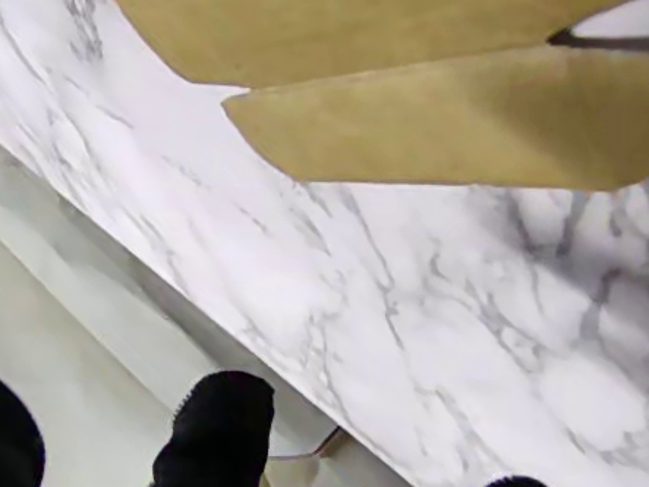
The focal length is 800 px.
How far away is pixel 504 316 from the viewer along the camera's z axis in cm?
22.7

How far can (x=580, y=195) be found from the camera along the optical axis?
170mm

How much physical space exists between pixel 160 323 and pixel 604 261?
543mm

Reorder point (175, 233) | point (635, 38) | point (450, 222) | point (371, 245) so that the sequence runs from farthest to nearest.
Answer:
1. point (175, 233)
2. point (371, 245)
3. point (450, 222)
4. point (635, 38)

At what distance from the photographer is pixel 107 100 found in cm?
31.0

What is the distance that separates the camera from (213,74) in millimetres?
217

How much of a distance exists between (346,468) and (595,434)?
0.427m

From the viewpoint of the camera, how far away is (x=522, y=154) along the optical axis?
0.543 ft

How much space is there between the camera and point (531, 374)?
0.787 feet

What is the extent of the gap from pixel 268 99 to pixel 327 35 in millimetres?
39

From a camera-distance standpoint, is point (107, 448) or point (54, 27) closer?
point (54, 27)

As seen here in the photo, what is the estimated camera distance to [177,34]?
0.208m

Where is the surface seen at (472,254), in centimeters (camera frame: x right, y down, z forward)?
(3.8, 0.3, 21.5)

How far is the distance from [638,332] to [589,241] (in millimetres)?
28

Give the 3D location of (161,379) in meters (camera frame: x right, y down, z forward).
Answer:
(-0.143, 0.119, 0.685)

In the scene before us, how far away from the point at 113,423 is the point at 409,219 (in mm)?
523

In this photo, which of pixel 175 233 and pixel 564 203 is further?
pixel 175 233

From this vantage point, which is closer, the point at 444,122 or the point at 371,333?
the point at 444,122

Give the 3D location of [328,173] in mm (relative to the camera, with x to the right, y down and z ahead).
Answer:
(1, -19, 221)

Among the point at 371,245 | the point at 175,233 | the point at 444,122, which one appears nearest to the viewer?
the point at 444,122

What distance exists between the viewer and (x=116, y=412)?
2.226ft

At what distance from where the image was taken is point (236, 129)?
25.2 centimetres

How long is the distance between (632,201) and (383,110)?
0.056 metres
